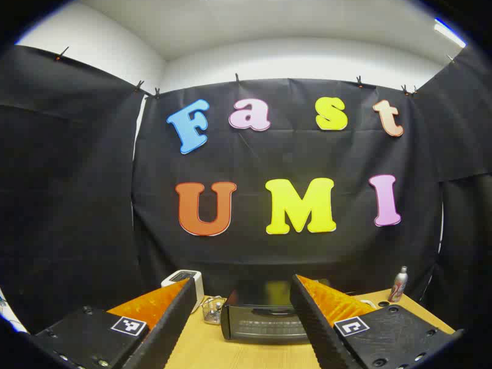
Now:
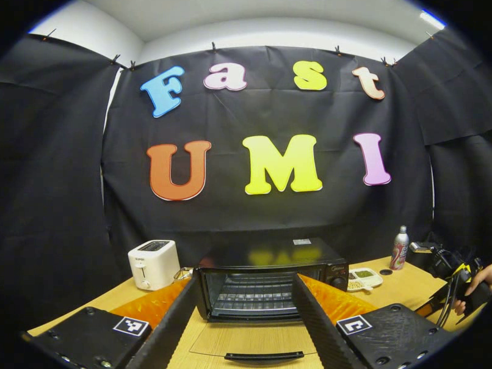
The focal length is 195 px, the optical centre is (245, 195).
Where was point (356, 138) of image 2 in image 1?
[371, 180]
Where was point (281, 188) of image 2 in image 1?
[299, 229]
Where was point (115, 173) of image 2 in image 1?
[145, 205]
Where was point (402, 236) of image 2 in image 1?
[402, 275]
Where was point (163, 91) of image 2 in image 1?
[189, 126]
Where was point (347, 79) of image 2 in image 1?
[367, 116]
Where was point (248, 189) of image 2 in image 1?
[269, 229]
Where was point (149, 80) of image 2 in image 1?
[175, 112]
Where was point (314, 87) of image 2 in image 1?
[335, 126]
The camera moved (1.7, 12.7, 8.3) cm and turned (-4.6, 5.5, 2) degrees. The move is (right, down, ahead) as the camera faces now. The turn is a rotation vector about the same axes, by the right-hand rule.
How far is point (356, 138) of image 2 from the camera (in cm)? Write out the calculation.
Same point in image 1: (371, 180)
Lens distortion: too large to triangulate
Depth ≈ 76.1 cm
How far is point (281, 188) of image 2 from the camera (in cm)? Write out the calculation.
Same point in image 1: (299, 229)
Lens distortion: too large to triangulate
Depth ≈ 78.0 cm
